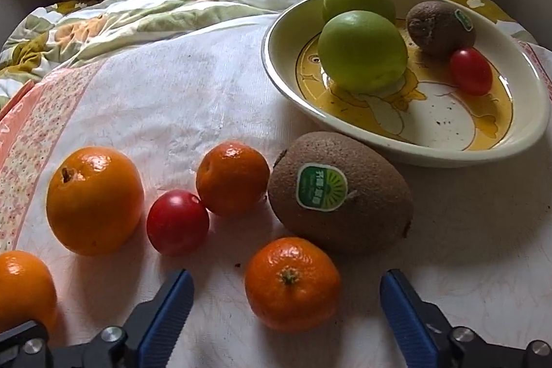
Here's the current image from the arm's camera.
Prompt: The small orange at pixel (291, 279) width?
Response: 3.6 centimeters

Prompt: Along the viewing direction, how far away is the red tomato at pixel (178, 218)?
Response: 13.0 centimeters

